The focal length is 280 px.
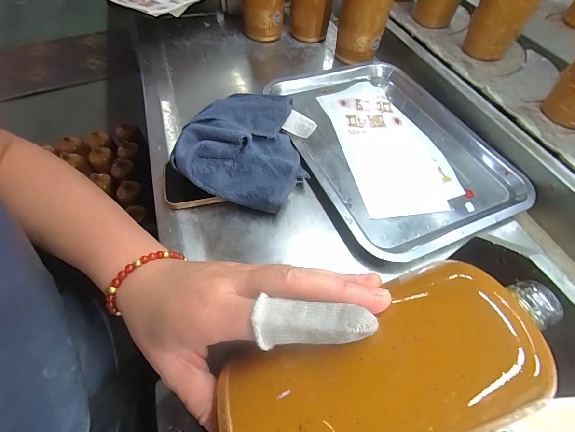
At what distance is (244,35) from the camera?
59.1 centimetres

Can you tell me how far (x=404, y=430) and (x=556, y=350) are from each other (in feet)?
0.362

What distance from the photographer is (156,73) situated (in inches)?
19.62

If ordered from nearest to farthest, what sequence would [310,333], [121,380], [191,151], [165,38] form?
[310,333] < [121,380] < [191,151] < [165,38]

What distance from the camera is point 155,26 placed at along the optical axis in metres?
0.605

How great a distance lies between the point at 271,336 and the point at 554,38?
76.2cm

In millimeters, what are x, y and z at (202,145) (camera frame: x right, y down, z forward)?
(-93, -77, 309)

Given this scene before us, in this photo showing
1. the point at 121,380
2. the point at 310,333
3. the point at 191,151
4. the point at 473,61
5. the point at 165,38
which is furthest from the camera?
the point at 165,38

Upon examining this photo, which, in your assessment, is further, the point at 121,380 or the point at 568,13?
the point at 568,13

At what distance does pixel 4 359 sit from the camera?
14.3 cm

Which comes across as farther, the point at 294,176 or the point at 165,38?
the point at 165,38

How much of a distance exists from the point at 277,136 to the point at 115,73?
190.8cm

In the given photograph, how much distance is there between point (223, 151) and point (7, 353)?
0.765 feet

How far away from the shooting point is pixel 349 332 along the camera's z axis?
0.422 feet

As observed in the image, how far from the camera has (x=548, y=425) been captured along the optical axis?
22.6 cm

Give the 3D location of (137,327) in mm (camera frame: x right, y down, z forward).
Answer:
(-94, 70, 176)

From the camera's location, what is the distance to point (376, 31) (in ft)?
1.645

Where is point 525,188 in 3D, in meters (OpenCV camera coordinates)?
(0.303, -0.035, 0.359)

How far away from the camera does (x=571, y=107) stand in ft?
1.307

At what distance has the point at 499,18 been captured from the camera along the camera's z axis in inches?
18.86

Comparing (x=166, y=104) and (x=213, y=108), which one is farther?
(x=166, y=104)

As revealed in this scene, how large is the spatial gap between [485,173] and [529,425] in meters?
0.296

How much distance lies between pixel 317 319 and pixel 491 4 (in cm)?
62.2
